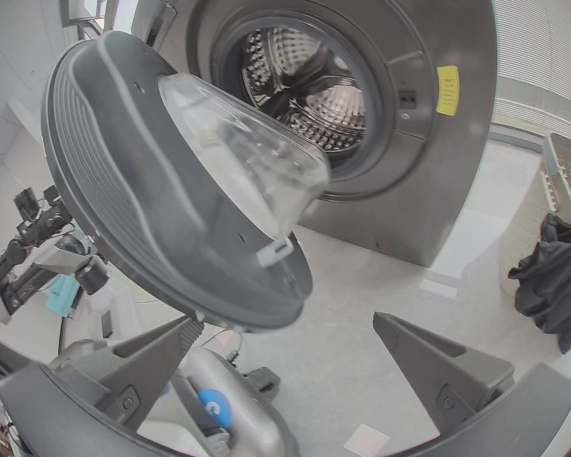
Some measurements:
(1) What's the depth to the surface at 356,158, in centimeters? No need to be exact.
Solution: 27 centimeters
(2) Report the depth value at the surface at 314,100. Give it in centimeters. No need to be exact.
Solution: 52 centimeters
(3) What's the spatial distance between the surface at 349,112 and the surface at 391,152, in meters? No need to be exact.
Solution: 0.34 meters
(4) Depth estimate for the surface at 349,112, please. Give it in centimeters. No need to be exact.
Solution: 46 centimeters
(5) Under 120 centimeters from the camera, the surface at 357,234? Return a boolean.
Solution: True
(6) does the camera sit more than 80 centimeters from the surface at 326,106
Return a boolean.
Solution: False
